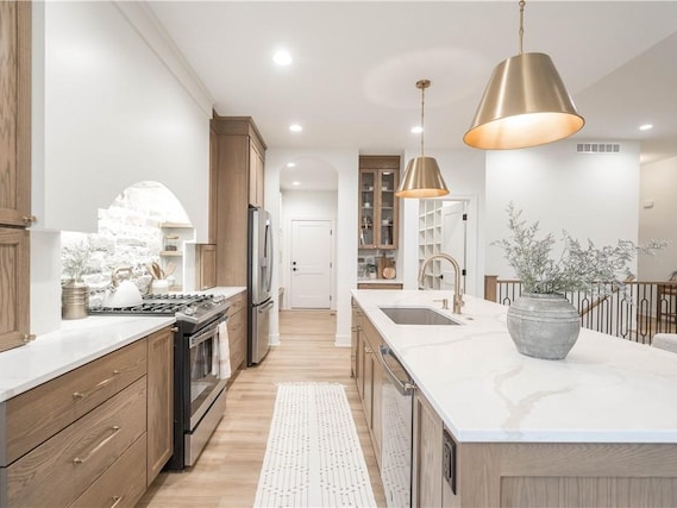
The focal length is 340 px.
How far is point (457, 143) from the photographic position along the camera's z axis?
182 inches

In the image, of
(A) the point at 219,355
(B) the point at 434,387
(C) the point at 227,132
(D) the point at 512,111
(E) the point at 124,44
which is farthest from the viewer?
(C) the point at 227,132

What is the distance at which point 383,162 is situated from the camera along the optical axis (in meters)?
5.20

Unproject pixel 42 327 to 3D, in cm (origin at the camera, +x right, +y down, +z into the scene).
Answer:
(-130, 32, 146)

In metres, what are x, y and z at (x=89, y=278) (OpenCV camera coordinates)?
(-1.56, 0.16, 2.08)

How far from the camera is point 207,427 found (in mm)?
2181

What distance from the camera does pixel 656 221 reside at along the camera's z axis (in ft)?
22.0

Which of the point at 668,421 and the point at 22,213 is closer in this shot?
the point at 668,421

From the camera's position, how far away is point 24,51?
130 centimetres

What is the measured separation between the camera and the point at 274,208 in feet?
15.4

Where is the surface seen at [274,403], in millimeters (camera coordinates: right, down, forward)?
(-542, 1258, 2828)

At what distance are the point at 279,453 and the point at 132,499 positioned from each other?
0.84m

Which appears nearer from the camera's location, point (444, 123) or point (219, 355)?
point (219, 355)

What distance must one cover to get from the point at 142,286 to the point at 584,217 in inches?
236

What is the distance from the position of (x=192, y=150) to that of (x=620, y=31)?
3.19 meters

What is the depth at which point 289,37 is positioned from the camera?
2294mm

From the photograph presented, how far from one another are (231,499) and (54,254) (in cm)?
149

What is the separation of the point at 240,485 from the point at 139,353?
36.6 inches

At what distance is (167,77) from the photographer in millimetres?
2376

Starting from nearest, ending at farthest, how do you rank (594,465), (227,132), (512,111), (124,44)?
(594,465) < (512,111) < (124,44) < (227,132)

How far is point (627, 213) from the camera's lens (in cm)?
527

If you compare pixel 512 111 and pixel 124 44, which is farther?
pixel 124 44

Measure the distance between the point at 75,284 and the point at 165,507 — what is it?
1.23 m
